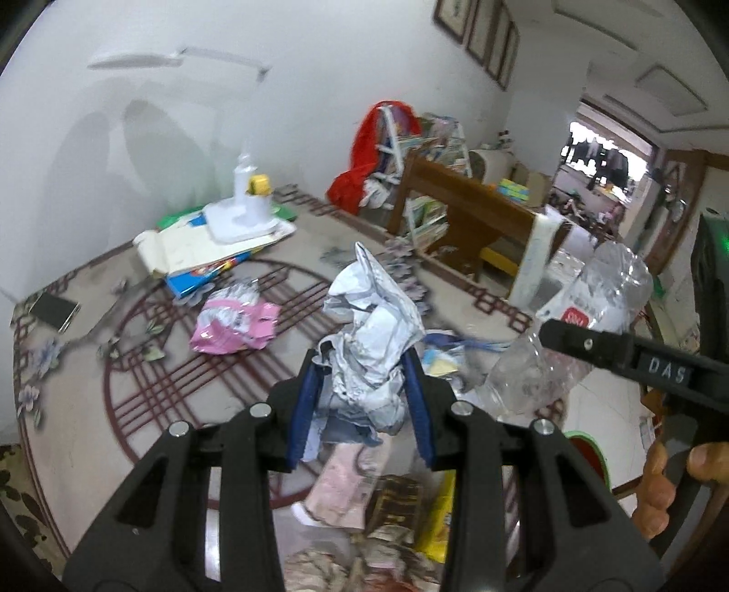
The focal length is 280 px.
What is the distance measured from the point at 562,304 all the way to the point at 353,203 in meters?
1.006

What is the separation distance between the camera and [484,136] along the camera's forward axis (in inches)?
90.24

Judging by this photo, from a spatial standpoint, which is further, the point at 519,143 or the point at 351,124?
the point at 519,143

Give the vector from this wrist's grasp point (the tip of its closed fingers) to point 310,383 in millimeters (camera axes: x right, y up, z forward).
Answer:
(-18, 1, -37)

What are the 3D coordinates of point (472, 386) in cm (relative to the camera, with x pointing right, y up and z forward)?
(16.5, -15.0, 38.0)

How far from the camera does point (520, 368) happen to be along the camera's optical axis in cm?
16.4

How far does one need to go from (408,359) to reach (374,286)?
0.033m

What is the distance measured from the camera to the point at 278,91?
61.9 centimetres

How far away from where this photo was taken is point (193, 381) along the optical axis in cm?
30.5

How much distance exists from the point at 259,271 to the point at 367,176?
707 millimetres

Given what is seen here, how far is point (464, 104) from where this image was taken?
62.12 inches

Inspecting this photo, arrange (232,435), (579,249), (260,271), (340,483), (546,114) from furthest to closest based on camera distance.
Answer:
(579,249) → (546,114) → (260,271) → (340,483) → (232,435)

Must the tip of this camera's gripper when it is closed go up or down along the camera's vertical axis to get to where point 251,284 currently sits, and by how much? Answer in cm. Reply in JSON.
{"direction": "up", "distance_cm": 3.8}

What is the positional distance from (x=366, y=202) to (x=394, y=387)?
1054 mm

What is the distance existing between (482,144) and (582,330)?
2.860m

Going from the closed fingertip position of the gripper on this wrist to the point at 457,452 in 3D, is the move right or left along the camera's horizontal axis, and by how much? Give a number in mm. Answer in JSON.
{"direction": "right", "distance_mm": 25}

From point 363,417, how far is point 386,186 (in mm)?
1072

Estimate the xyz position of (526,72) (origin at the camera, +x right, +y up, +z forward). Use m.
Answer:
(1.893, 2.474, 2.101)

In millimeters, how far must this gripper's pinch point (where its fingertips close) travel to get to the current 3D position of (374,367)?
29

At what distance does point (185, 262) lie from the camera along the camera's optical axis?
1.419ft

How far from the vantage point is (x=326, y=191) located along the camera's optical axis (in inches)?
40.83

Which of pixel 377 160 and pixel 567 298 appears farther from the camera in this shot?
pixel 377 160

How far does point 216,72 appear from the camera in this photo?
1.473 ft

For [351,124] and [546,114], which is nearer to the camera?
[351,124]

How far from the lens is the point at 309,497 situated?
21.3 centimetres

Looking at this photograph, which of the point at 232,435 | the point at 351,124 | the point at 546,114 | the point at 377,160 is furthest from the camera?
the point at 546,114

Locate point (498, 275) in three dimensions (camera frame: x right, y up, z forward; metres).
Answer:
(1.090, 0.086, 2.057)
